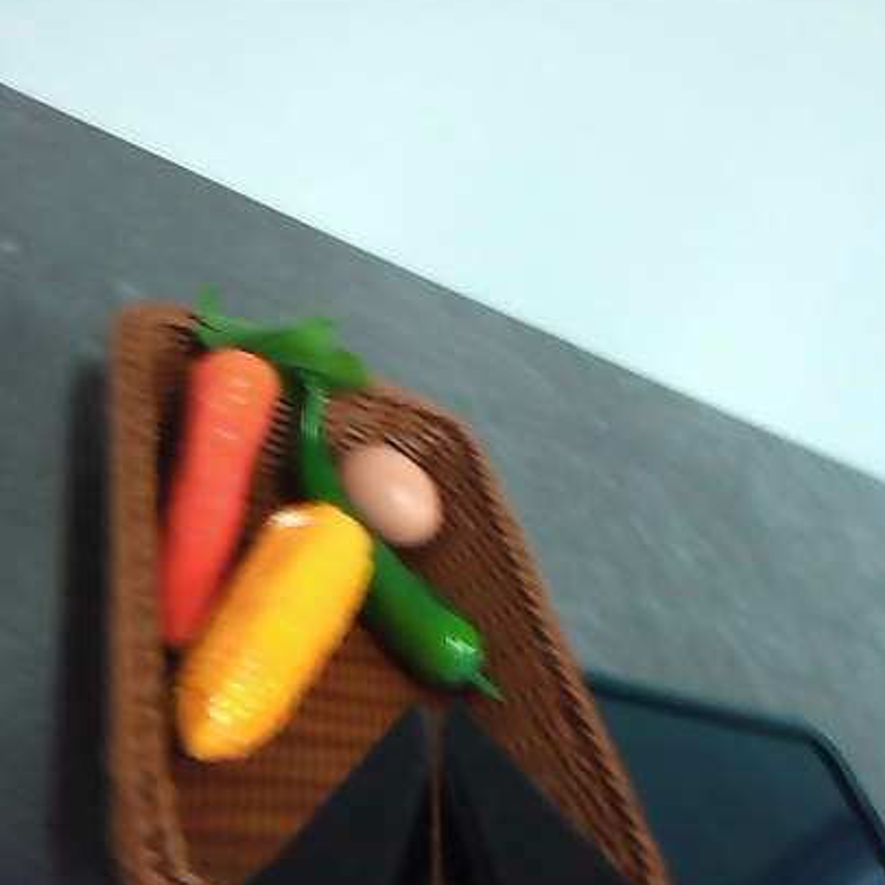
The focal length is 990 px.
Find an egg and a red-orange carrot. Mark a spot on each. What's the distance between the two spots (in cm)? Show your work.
Egg: at (392, 494), depth ≈ 47.3 cm
Red-orange carrot: at (213, 490), depth ≈ 39.6 cm
Offset in the image plane ≈ 6.8 cm
Depth offset = 47.3 - 39.6 = 7.7 cm
Straight-line distance = sqrt(offset in the image plane^2 + depth offset^2) = sqrt(6.8^2 + 7.7^2) = 10.3 cm
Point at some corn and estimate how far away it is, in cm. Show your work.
Location: (272, 634)
Opposite edges: (217, 603), (324, 670)
Size in the image = sqrt((324 - 217)^2 + (670 - 603)^2) = 126 px
Real size ≈ 4.7 cm
Distance from the camera = focal length * real size / size in the image = 990 * 4.7 / 126 = 36.9 cm
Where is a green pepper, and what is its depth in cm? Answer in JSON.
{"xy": [400, 602], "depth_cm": 43.0}
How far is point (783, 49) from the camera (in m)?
0.789
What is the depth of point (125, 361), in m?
0.402
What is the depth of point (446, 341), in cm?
77.4
